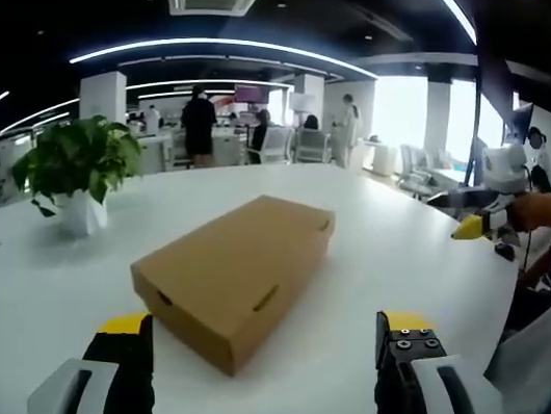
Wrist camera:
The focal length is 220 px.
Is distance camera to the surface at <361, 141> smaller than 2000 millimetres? Nope.
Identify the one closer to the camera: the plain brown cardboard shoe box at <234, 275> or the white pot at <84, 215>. plain brown cardboard shoe box
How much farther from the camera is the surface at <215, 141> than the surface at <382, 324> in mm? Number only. 2750
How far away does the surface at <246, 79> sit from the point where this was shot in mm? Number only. 5750
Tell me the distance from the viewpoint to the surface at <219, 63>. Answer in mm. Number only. 4751
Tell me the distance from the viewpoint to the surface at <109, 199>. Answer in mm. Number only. 630
